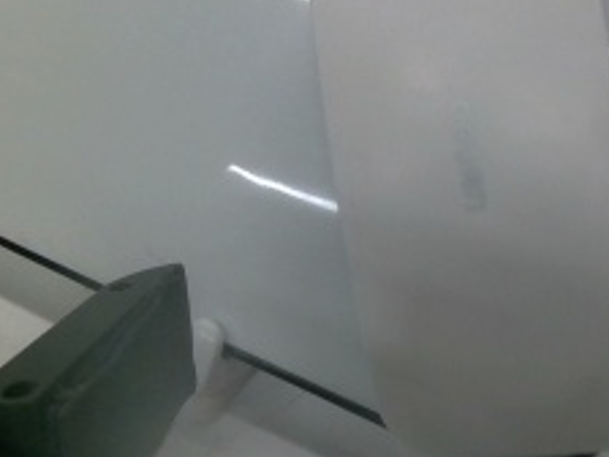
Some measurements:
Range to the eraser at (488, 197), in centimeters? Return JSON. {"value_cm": 12.2}
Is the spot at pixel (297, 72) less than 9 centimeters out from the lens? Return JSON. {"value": false}
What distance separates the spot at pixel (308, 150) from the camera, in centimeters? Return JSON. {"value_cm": 16.3}
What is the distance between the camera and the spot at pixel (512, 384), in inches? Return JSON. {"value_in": 4.7}
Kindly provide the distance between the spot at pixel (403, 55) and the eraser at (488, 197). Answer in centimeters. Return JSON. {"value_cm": 3.7}
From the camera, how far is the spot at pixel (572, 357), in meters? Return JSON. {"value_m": 0.113}
